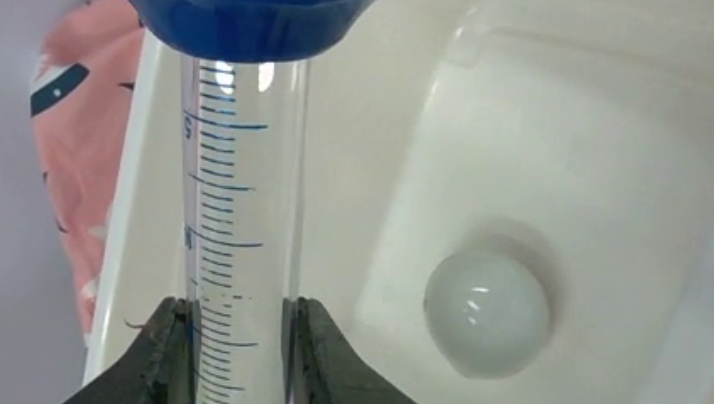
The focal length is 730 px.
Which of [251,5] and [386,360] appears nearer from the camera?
[251,5]

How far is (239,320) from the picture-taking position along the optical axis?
0.407 ft

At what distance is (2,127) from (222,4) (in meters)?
0.45

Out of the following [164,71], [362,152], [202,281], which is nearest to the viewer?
[202,281]

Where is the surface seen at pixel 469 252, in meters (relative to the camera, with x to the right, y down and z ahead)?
(0.059, 0.028, 0.410)

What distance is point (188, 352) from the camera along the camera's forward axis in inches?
4.95

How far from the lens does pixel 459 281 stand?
41.4 centimetres

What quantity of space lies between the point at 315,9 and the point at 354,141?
0.29 m

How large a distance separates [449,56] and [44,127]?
255 mm

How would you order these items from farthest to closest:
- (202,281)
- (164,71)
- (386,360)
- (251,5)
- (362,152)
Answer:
(386,360)
(362,152)
(164,71)
(202,281)
(251,5)

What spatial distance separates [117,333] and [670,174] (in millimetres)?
260

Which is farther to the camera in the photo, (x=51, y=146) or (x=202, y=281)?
(x=51, y=146)

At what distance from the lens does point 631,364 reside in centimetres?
35.9

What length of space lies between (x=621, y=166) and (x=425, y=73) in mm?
112

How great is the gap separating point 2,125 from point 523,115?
0.34 meters

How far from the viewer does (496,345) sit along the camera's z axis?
1.316ft

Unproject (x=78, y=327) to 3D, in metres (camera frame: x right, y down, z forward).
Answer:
(-0.253, 0.114, 0.632)

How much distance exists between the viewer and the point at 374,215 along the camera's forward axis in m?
0.43

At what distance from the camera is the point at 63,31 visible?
0.46 m

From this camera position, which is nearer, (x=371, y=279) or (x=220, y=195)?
(x=220, y=195)

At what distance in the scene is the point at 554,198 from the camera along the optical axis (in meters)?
0.38

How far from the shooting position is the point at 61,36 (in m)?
0.46

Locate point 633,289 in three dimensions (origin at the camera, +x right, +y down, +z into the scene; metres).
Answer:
(0.125, 0.041, 0.357)
